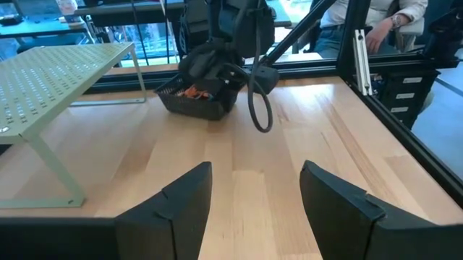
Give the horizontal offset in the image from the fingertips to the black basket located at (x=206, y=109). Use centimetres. 6.5 to the left
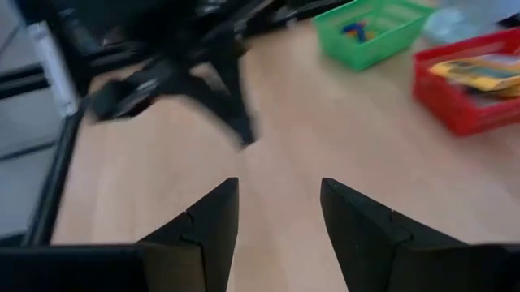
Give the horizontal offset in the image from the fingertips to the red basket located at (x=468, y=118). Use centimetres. 21.3 to the right
